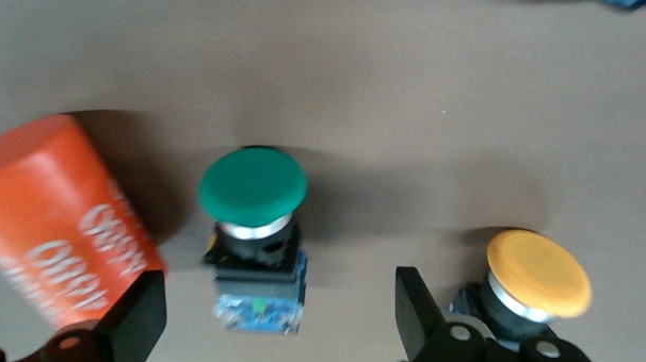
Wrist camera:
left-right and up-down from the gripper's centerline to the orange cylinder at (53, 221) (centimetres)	left: 8 and up: 3
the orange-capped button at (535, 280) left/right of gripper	right
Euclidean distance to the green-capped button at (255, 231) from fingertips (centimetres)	3
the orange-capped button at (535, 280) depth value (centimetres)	16
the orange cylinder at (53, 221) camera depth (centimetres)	14
